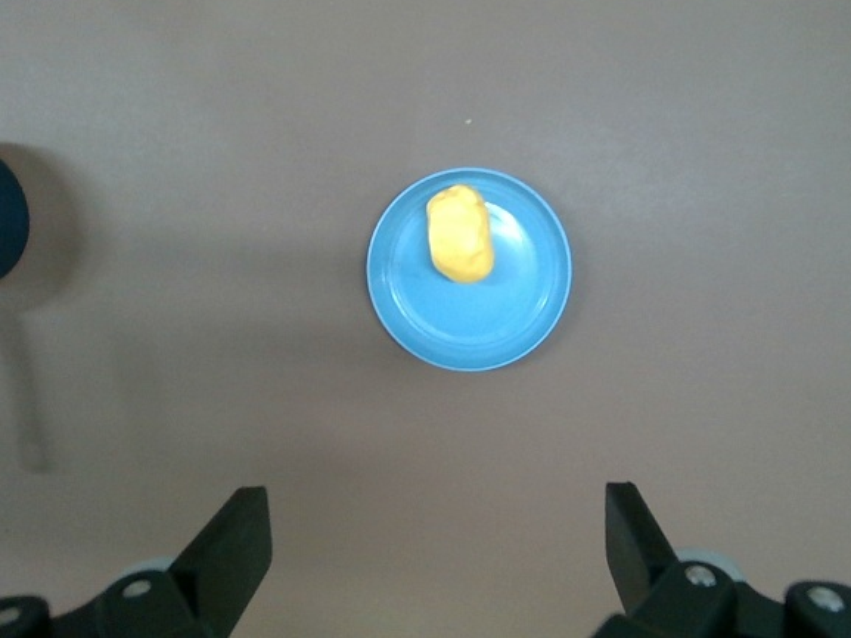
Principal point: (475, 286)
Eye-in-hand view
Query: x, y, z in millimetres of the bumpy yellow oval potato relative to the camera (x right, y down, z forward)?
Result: (-13, -48, 512)
